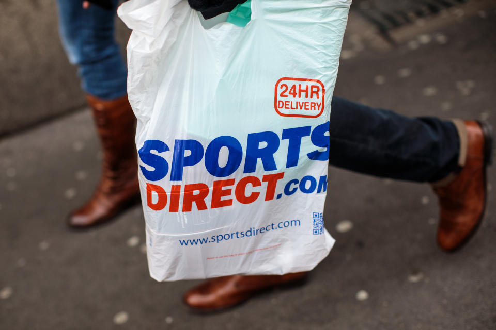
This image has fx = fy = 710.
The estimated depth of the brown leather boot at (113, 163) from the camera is 1.89 m.
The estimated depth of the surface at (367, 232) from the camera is 1.72 m.
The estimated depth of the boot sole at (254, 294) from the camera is 1.61 m.
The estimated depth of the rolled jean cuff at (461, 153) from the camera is 1.51 m.
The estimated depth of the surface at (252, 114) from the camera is 1.24 m.
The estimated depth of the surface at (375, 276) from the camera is 1.60 m.
